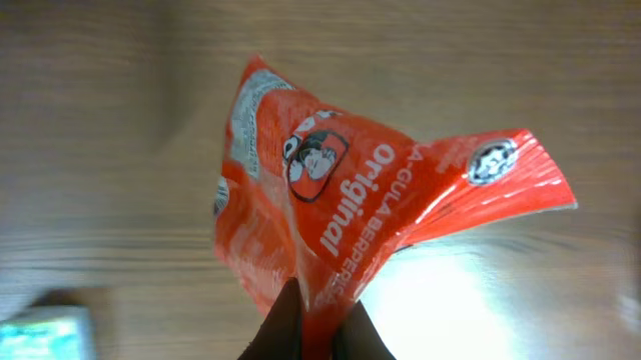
Operator: So which is further, point <453, 272> or point <42, 50>?
Robot: point <453, 272>
Operator: does point <139, 123> sit closer to the lens than point <417, 284> does
(Y/N)
Robot: Y
Operator: What's the camera depth reading for point <507, 258>?
Robot: ~29.6 cm
Operator: Point <139, 123> is how far from point <42, 50>?
Robot: ~8.5 cm
Operator: Guess how far point <188, 174> is from the lens.
Robot: ~26.2 cm
Operator: What's the camera depth reading for point <338, 64>?
Robot: ~25.7 cm
Operator: Point <453, 272> from point <417, 284>, distance?
Robot: ~3.5 cm
